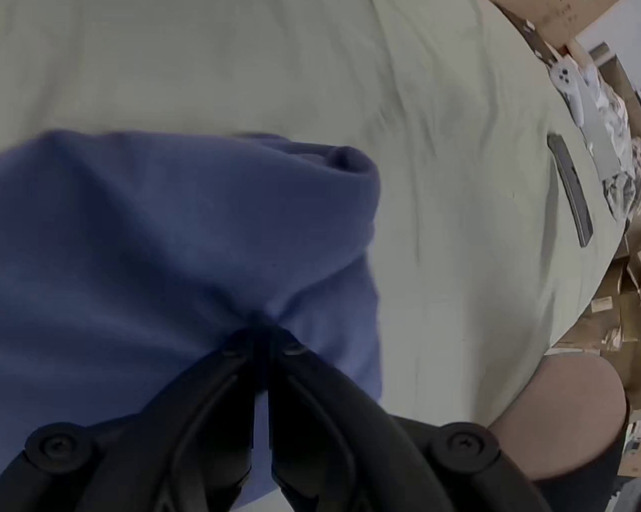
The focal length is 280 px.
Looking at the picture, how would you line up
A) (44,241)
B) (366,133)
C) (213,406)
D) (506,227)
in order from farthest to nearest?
1. (506,227)
2. (366,133)
3. (44,241)
4. (213,406)

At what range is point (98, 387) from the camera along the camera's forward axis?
98 mm

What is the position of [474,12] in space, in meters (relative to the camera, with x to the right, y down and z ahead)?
(0.273, -0.361, 0.300)

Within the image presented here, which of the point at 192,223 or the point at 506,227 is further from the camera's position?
the point at 506,227

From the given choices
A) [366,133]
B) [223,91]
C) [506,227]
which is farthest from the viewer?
[506,227]

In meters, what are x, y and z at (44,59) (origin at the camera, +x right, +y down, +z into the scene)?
(-0.175, -0.125, 0.090)

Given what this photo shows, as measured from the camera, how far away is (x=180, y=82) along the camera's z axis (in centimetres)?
12.5

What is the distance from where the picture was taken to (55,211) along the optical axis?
9.2cm

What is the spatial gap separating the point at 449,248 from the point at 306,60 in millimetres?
157

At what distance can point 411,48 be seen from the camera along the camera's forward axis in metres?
0.20

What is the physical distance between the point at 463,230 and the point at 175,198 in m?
0.18

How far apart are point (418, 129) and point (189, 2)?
19.3cm

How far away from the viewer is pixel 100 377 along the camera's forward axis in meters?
0.10

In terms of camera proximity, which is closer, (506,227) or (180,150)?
(180,150)

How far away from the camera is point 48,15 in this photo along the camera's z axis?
0.286 ft

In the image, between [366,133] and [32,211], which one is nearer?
[32,211]

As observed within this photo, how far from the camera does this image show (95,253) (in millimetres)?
100

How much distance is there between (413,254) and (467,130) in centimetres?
12.8

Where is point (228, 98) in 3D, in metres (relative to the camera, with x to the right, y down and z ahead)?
(-0.048, -0.087, 0.134)

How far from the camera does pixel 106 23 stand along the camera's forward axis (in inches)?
4.24

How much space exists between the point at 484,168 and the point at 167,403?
25.2 cm

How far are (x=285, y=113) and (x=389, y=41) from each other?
138 millimetres

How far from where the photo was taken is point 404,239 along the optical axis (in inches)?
6.49
